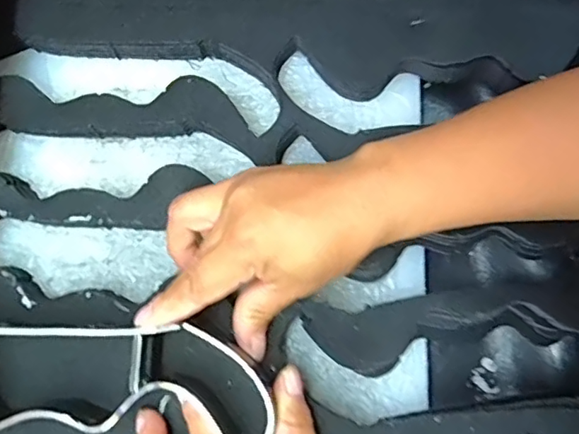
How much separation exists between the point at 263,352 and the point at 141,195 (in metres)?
0.120

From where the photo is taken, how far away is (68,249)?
373 mm

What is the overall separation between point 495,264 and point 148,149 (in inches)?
10.10

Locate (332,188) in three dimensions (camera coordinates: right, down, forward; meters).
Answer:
(0.024, -0.017, 0.288)

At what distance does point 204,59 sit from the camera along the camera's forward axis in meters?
0.372

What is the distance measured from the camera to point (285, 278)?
0.291 m

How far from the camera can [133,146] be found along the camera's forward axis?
1.230ft

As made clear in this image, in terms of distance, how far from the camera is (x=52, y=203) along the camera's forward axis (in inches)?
13.85

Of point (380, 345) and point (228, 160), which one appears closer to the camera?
point (380, 345)

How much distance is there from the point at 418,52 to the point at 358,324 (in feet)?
0.589

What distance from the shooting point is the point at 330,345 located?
33.3 centimetres

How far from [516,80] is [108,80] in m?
0.282

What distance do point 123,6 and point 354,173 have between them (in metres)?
0.199

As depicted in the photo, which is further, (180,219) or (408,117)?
(408,117)

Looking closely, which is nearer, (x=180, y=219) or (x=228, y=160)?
(x=180, y=219)

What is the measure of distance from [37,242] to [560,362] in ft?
1.169

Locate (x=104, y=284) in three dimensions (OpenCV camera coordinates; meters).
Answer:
(-0.116, 0.040, 0.368)

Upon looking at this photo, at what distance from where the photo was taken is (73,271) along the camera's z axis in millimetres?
371

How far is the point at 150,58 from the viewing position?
37.3cm

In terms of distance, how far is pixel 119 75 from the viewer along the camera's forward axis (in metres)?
0.379

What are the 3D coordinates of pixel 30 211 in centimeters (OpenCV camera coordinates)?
(-15.8, -0.6, 35.0)
